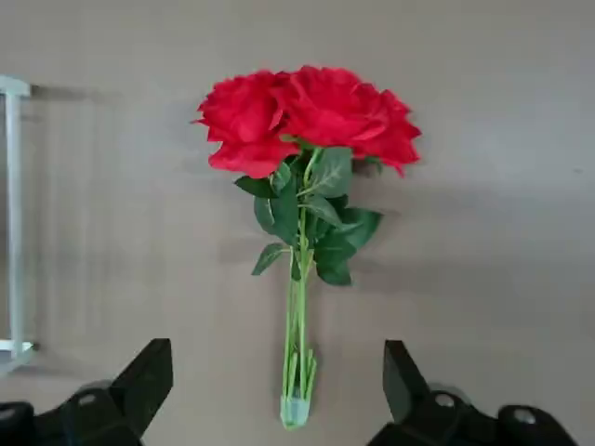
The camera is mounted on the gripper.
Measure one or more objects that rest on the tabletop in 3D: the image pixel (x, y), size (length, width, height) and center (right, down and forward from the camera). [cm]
1. red flower bouquet: [296, 137], [36.0, 17.9, 11.2], [3.7, 4.2, 34.6] cm

